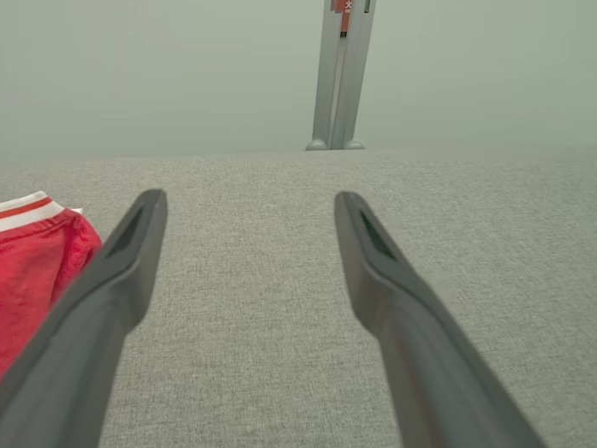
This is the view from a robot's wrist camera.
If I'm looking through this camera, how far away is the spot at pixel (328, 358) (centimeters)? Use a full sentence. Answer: Along the camera's viewing axis, the spot at pixel (328, 358) is 24.0 cm out.
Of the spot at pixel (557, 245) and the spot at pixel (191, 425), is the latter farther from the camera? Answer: No.
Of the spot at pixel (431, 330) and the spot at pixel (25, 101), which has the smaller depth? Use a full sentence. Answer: In this photo, of the spot at pixel (431, 330) and the spot at pixel (25, 101), the one closer to the camera is the spot at pixel (431, 330).
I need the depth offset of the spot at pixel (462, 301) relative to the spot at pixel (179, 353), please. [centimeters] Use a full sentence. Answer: The spot at pixel (462, 301) sits deeper in the scene than the spot at pixel (179, 353), by 5.3 cm.
